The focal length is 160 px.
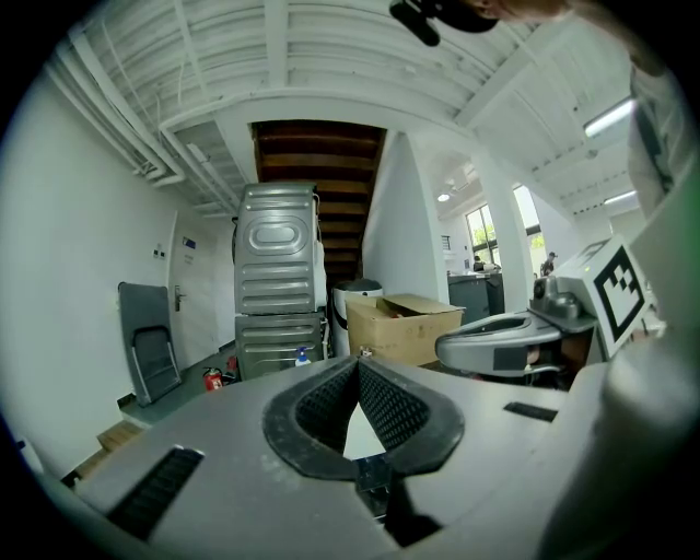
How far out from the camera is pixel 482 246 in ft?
18.491

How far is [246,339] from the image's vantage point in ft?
2.630

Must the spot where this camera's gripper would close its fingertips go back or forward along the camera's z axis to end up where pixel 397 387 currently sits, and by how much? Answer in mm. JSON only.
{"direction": "back", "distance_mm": 39}

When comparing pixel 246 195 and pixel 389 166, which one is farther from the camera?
pixel 389 166

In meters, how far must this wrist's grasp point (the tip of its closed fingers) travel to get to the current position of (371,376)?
0.020

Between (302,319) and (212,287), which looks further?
(212,287)

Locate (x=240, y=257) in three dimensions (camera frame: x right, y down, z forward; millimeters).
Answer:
(-642, -117, 827)

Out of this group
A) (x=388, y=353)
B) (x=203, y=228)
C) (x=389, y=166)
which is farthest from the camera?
(x=203, y=228)

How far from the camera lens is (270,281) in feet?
2.824

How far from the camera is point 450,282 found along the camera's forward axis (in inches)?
45.10

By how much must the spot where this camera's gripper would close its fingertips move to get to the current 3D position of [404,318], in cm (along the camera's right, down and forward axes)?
(21.9, 12.9, 60.0)

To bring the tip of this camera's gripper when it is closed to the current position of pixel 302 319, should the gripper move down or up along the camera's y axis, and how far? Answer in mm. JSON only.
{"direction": "down", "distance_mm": 180}

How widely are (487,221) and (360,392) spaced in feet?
25.478

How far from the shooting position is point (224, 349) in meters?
2.338

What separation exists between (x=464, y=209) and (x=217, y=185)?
666.7cm

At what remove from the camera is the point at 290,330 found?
0.864 metres

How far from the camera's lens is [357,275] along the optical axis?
270.8 centimetres

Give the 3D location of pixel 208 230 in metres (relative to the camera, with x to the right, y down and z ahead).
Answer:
(-2.434, -0.808, 2.193)

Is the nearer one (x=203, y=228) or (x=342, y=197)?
(x=342, y=197)

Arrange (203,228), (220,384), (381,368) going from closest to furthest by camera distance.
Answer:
(381,368) → (220,384) → (203,228)

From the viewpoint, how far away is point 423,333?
72.7cm

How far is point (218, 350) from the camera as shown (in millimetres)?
2284

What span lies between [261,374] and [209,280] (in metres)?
2.429

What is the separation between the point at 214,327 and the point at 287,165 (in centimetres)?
279.1

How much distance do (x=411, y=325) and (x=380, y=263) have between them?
1.299 meters

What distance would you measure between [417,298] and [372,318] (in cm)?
57.2

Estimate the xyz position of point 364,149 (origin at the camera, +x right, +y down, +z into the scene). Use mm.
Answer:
(113, -1282, 1393)
